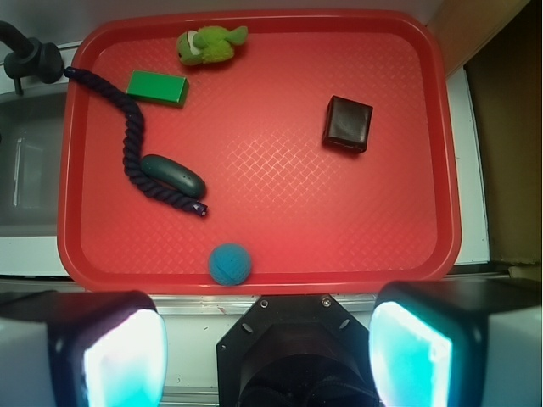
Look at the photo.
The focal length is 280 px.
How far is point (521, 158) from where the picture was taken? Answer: The estimated depth of point (521, 158) from the camera is 25.4cm.
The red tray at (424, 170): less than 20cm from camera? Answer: Nope.
